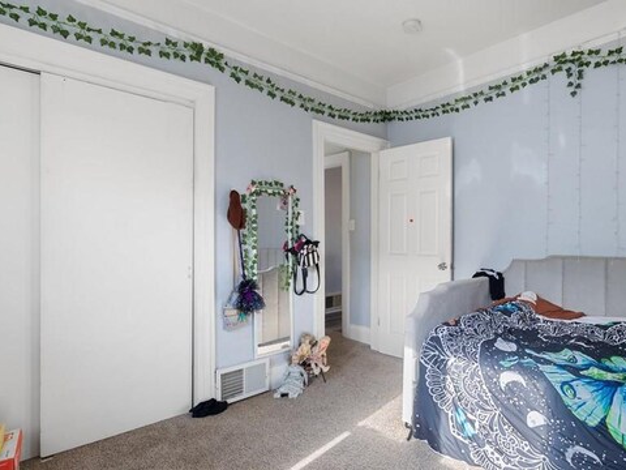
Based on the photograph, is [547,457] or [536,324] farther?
[536,324]

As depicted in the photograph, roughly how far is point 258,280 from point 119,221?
97cm

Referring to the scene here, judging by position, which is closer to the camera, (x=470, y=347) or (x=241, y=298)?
(x=470, y=347)

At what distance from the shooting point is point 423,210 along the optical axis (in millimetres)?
3282

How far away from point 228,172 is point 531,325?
218 centimetres

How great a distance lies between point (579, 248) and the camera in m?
2.41

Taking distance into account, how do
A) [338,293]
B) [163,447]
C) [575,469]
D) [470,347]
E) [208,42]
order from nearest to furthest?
1. [575,469]
2. [470,347]
3. [163,447]
4. [208,42]
5. [338,293]

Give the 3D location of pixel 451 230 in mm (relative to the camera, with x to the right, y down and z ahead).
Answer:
(1200, -39, 3140)

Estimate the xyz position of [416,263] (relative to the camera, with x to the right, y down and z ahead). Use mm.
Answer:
(945, 254, 3336)

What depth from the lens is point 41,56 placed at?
210cm

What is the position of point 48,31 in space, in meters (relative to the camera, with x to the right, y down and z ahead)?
(-1.36, -1.06, 2.13)

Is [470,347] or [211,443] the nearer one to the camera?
[470,347]

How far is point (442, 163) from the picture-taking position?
3.14 metres

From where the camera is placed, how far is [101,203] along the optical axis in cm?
227

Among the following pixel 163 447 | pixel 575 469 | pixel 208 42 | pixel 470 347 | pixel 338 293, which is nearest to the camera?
pixel 575 469

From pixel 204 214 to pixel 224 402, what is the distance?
126cm

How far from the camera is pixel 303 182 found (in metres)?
3.11

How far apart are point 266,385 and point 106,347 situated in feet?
3.65

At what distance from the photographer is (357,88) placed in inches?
137

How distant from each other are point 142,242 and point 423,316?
67.8 inches

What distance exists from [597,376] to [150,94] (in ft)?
9.08

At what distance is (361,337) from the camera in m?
3.94

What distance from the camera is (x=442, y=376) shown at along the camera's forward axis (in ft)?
6.13
